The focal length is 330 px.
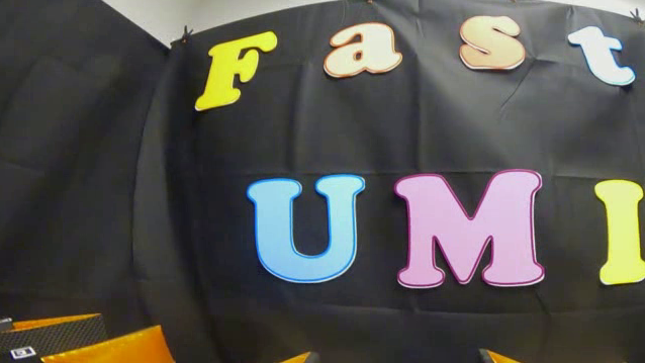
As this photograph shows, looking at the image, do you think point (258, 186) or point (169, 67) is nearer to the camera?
point (258, 186)

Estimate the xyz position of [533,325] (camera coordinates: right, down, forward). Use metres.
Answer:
(0.495, 0.388, 0.583)

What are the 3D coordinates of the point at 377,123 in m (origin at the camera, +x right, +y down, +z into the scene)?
(0.145, -0.180, 0.861)

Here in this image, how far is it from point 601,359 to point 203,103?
1.508m

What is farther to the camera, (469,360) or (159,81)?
(159,81)

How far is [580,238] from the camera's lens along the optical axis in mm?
593

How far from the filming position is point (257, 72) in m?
1.022

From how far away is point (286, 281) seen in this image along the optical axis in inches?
32.16

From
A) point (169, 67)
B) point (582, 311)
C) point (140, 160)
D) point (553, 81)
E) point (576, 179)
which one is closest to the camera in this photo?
point (582, 311)

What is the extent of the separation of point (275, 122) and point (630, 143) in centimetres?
106.0

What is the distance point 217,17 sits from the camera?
48.63 inches

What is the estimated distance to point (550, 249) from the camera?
0.613m

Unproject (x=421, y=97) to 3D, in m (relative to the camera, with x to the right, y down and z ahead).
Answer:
(0.262, -0.270, 0.842)

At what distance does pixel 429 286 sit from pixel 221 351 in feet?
2.263

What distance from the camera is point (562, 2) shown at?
84.3 cm

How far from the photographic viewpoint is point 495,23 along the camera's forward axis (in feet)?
2.828

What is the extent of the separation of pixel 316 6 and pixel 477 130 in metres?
0.813

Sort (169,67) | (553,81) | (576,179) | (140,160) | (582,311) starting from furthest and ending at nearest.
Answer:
1. (169,67)
2. (140,160)
3. (553,81)
4. (576,179)
5. (582,311)

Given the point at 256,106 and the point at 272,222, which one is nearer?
the point at 272,222

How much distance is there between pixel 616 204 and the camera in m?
0.582

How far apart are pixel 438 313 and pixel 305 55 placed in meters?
0.951

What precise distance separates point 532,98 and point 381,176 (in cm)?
50.5

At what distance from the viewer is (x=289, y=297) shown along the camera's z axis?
0.808 metres
